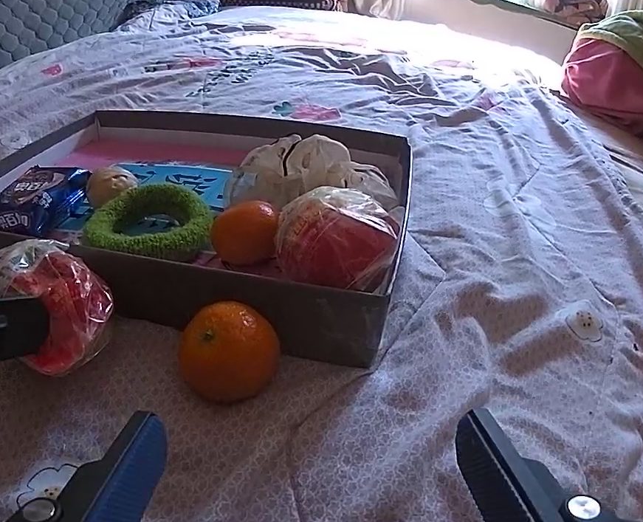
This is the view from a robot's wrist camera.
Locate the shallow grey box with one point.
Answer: (322, 320)
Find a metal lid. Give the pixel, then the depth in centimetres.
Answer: This image doesn't seem to have a metal lid in it.
